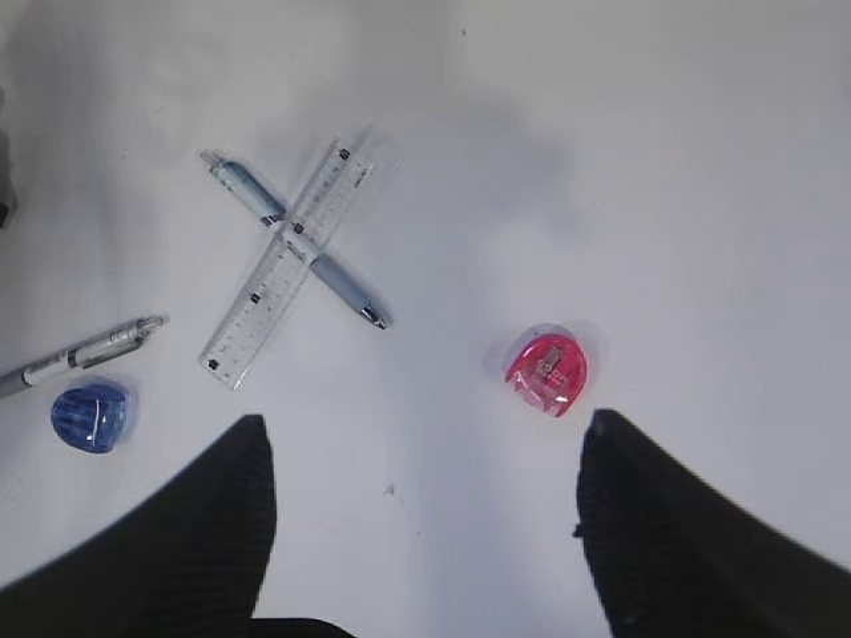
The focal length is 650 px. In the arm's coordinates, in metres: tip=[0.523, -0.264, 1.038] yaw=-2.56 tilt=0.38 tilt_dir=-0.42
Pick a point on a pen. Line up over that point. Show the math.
Pen: at (130, 335)
Where the gripper would land: (506, 294)
Gap right in the image: about -0.224 m
Gap up in the image: about -0.028 m
Image right, in the arm's axes = (cos(yaw), sin(yaw)) = (cos(-2.56), sin(-2.56)) = (-0.836, -0.549)
Image up, in the arm's axes = (-sin(yaw), cos(yaw)) = (0.549, -0.836)
Move = gap right * image right + gap up * image up = -0.224 * (-0.836, -0.549) + (-0.028) * (0.549, -0.836) = (0.172, 0.146) m
New position = tip + move = (0.523, -0.264) + (0.172, 0.146) = (0.695, -0.118) m
Length of the move = sqrt(0.172^2 + 0.146^2) = 0.226 m
Lined up before the move (within 0.02 m)? 0.226 >= 0.02, so no
